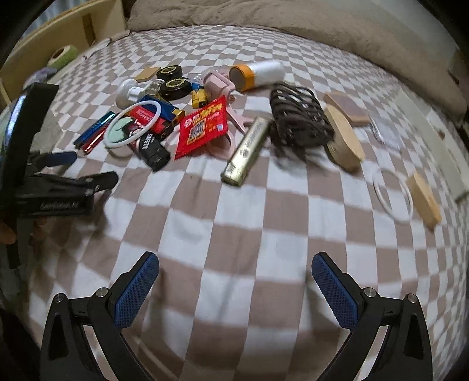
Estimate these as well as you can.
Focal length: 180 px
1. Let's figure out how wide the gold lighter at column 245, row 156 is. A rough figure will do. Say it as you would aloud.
twenty-one millimetres
